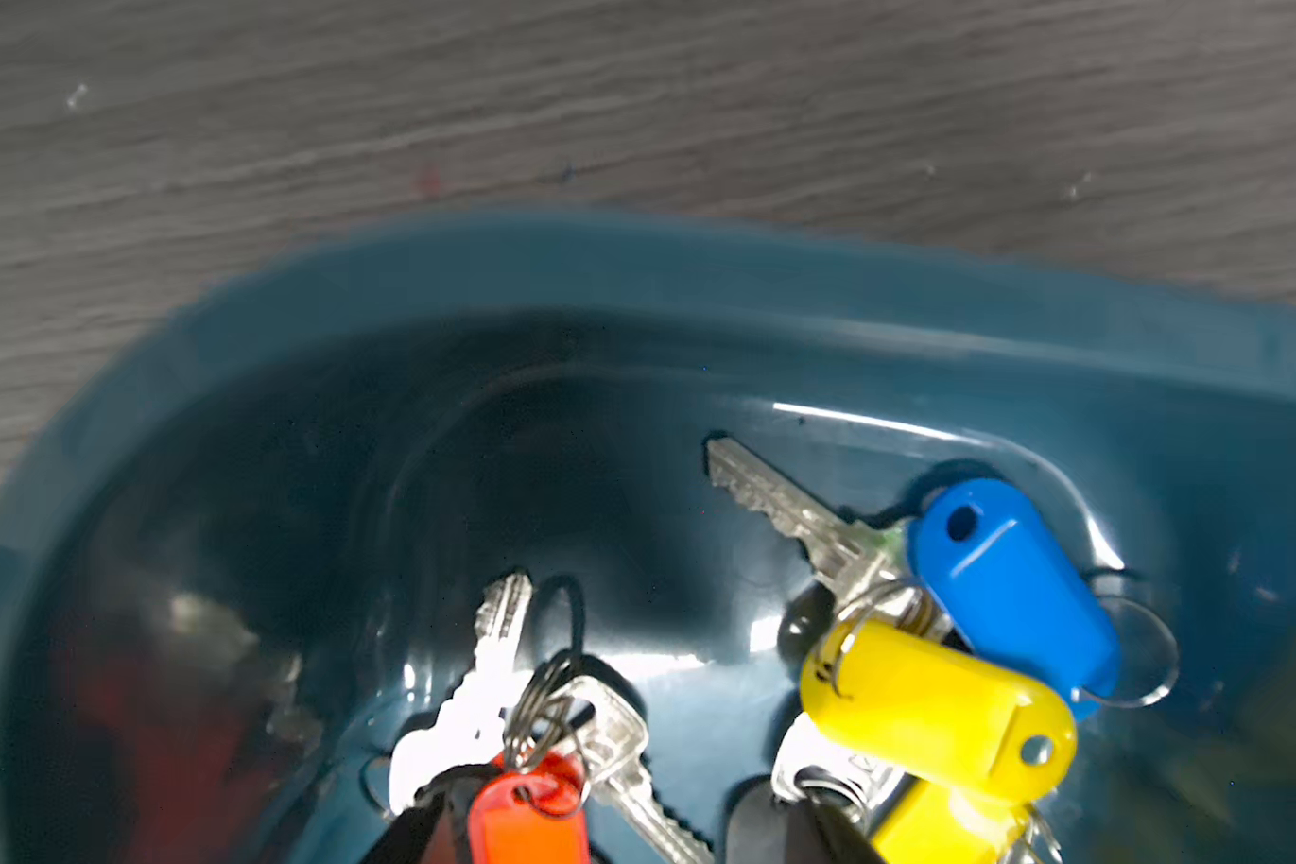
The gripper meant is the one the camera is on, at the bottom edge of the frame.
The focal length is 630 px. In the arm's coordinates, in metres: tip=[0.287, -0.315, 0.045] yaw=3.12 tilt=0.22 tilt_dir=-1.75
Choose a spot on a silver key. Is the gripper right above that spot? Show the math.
Silver key: pixel (613, 740)
Spot straight below the gripper: (599, 738)
Offset right in the image ≈ 0.002 m
Offset up in the image ≈ -0.001 m
Image right, in the arm's axes = (cos(yaw), sin(yaw)) = (cos(3.12), sin(3.12)) = (-1.000, 0.022)
Image up, in the arm's axes = (-sin(yaw), cos(yaw)) = (-0.022, -1.000)
Move = offset right × image right + offset up × image up = 0.002 × (-1.000, 0.022) + (-0.001) × (-0.022, -1.000) = (-0.002, 0.001) m
Target = tip + move = (0.287, -0.315) + (-0.002, 0.001) = (0.285, -0.314) m
Length of the move = √((-0.002)² + 0.001²) = 0.002 m
Lined up (within 0.02 m)? 0.002 < 0.02, so yes
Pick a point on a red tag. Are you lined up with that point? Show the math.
Red tag: pixel (530, 851)
Spot straight below the gripper: (599, 738)
Offset right in the image ≈ -0.013 m
Offset up in the image ≈ -0.017 m
Image right, in the arm's axes = (cos(yaw), sin(yaw)) = (cos(3.12), sin(3.12)) = (-1.000, 0.022)
Image up, in the arm's axes = (-sin(yaw), cos(yaw)) = (-0.022, -1.000)
Move = offset right × image right + offset up × image up = -0.013 × (-1.000, 0.022) + (-0.017) × (-0.022, -1.000) = (0.013, 0.017) m
Target = tip + move = (0.287, -0.315) + (0.013, 0.017) = (0.300, -0.298) m
Length of the move = √(0.013² + 0.017²) = 0.021 m
Lined up (within 0.02 m)? 0.021 ≥ 0.02, so no
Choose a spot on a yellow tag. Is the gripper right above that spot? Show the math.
Yellow tag: pixel (908, 701)
Spot straight below the gripper: (599, 738)
Offset right in the image ≈ 0.051 m
Offset up in the image ≈ 0.014 m
Image right, in the arm's axes = (cos(yaw), sin(yaw)) = (cos(3.12), sin(3.12)) = (-1.000, 0.022)
Image up, in the arm's axes = (-sin(yaw), cos(yaw)) = (-0.022, -1.000)
Move = offset right × image right + offset up × image up = 0.051 × (-1.000, 0.022) + 0.014 × (-0.022, -1.000) = (-0.051, -0.013) m
Target = tip + move = (0.287, -0.315) + (-0.051, -0.013) = (0.236, -0.328) m
Length of the move = √((-0.051)² + (-0.013)²) = 0.053 m
Lined up (within 0.02 m)? 0.053 ≥ 0.02, so no
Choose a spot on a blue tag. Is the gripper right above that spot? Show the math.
Blue tag: pixel (1022, 607)
Spot straight below the gripper: (599, 738)
Offset right in the image ≈ 0.069 m
Offset up in the image ≈ 0.028 m
Image right, in the arm's axes = (cos(yaw), sin(yaw)) = (cos(3.12), sin(3.12)) = (-1.000, 0.022)
Image up, in the arm's axes = (-sin(yaw), cos(yaw)) = (-0.022, -1.000)
Move = offset right × image right + offset up × image up = 0.069 × (-1.000, 0.022) + 0.028 × (-0.022, -1.000) = (-0.070, -0.026) m
Target = tip + move = (0.287, -0.315) + (-0.070, -0.026) = (0.217, -0.341) m
Length of the move = √((-0.070)² + (-0.026)²) = 0.075 m
Lined up (within 0.02 m)? 0.075 ≥ 0.02, so no
